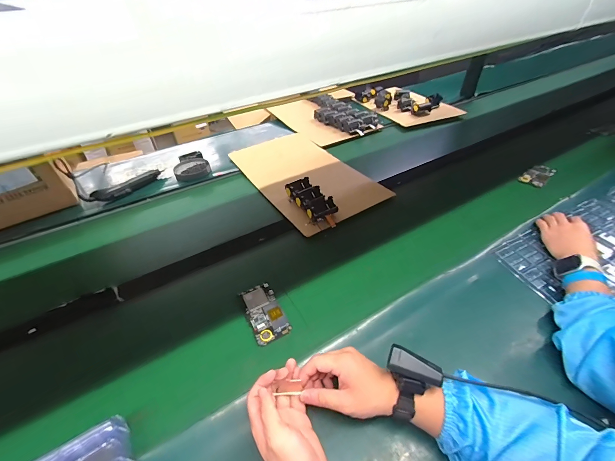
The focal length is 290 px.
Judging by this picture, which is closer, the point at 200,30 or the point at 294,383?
the point at 294,383

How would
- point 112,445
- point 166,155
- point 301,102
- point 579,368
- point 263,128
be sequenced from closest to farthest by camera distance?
1. point 112,445
2. point 579,368
3. point 166,155
4. point 263,128
5. point 301,102

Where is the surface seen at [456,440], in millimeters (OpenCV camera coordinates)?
(183, 258, 362)

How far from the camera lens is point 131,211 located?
855 millimetres

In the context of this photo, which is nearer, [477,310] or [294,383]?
[294,383]

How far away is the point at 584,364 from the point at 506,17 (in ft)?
2.147

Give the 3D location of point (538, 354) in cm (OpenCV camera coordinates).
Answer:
(38.9, 20.9, 49.6)

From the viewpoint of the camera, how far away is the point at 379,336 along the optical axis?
20.55 inches

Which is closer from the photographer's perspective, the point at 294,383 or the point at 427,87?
the point at 294,383

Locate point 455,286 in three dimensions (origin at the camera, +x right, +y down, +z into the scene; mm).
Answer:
(300, 114, 599)

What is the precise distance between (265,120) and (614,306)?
49.64 inches

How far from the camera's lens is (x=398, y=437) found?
41.1 cm

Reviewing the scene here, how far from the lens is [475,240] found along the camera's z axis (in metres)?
1.029

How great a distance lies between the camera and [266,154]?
101.7 centimetres

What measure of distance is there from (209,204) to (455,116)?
103.5 cm

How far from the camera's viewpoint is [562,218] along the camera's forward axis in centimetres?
64.7

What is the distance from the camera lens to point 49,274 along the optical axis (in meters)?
0.777

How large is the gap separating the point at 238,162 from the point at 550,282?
88.6 centimetres

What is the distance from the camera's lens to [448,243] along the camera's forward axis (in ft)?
3.567

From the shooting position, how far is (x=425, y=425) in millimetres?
389

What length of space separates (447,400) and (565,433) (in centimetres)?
12.1

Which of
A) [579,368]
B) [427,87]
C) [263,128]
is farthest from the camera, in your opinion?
[427,87]

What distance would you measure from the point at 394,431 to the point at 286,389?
16.3cm
